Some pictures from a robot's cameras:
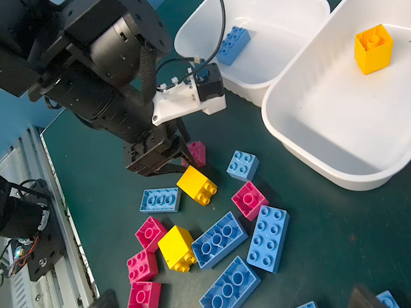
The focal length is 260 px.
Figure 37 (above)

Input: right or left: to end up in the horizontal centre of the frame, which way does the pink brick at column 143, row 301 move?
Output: right
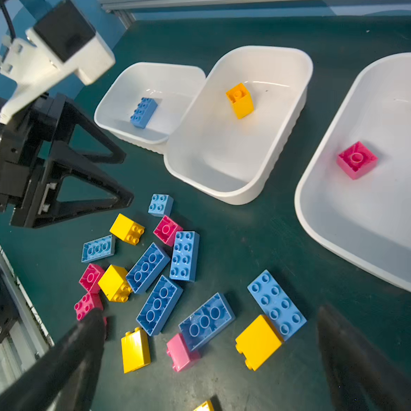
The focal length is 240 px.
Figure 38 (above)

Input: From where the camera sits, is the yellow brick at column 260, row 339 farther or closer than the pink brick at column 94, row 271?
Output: closer
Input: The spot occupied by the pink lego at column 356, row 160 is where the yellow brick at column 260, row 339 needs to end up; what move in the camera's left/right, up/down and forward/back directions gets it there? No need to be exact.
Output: right 14 cm, then up 18 cm, then forward 6 cm
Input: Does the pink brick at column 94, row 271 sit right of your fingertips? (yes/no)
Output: no
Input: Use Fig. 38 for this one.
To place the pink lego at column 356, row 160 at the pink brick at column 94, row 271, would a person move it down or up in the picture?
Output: down
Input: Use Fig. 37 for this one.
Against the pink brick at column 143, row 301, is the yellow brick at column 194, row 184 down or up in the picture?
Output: up
